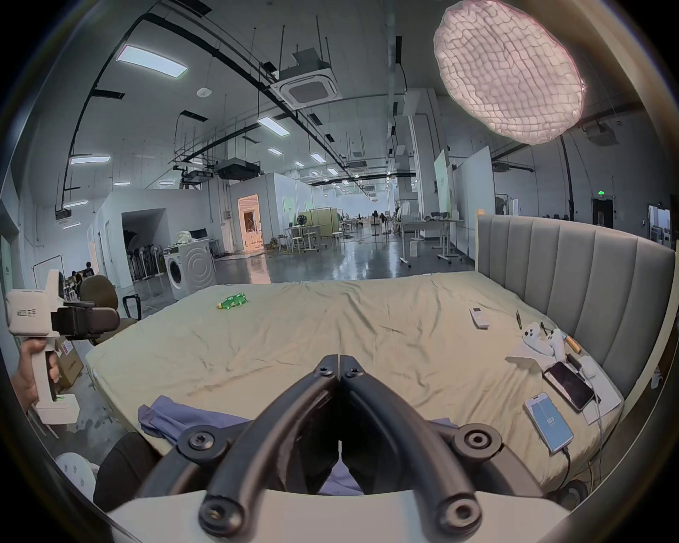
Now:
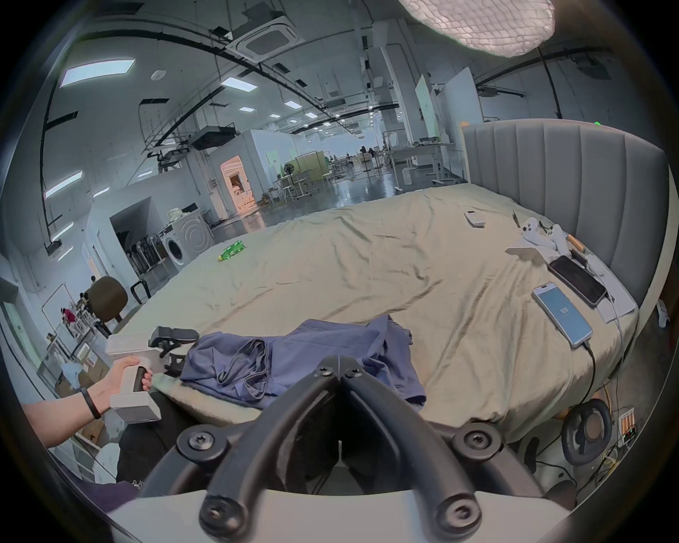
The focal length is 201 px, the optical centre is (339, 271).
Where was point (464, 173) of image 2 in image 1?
[469, 252]
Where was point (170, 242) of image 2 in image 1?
[172, 263]
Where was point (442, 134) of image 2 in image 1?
[453, 210]
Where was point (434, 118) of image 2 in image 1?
[448, 194]
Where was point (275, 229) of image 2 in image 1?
[280, 290]
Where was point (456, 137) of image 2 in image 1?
[466, 215]
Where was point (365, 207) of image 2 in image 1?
[372, 285]
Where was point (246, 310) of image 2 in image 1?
[242, 383]
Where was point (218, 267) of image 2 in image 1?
[216, 316]
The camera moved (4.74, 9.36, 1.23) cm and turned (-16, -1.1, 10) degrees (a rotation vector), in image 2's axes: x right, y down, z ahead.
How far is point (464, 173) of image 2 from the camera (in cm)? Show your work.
In image 1: (469, 252)
Lens distortion: too large to triangulate
Estimated depth ≈ 280.6 cm
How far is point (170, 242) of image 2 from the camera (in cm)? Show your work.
In image 1: (172, 263)
Lens distortion: too large to triangulate
Estimated depth ≈ 222.6 cm
